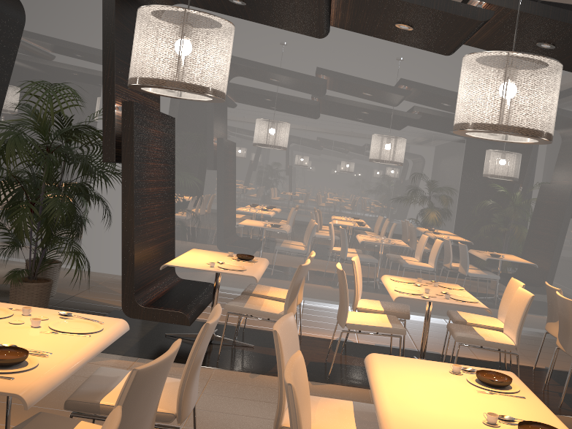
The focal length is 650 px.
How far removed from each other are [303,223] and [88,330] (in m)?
5.07

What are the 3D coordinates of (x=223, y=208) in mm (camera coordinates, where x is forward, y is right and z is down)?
(8049, -766, -75)

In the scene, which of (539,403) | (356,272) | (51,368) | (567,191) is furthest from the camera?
(567,191)

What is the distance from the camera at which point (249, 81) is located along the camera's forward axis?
794 cm

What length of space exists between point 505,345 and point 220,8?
396 centimetres

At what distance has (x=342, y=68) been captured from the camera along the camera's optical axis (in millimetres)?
7869

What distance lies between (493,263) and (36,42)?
20.6ft

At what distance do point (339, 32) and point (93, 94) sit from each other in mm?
3133

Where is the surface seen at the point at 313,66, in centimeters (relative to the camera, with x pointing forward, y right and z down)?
(789, 33, -183)

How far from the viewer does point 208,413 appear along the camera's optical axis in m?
4.19

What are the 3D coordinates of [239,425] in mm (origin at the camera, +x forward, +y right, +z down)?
(4055, -285, 1295)

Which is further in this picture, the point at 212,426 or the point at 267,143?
the point at 267,143

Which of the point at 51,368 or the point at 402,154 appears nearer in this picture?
the point at 51,368

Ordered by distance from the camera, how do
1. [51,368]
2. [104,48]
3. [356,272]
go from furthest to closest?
[356,272], [104,48], [51,368]

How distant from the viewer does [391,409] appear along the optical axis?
8.26ft

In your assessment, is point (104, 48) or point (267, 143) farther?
point (267, 143)

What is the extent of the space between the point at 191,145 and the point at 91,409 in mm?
5400

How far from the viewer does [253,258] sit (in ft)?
19.8

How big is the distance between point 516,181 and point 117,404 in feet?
21.9

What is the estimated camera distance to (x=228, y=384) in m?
4.79

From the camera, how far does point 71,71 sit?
8.06 m

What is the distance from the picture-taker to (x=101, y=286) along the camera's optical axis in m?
7.62

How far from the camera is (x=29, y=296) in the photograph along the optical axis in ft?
18.7
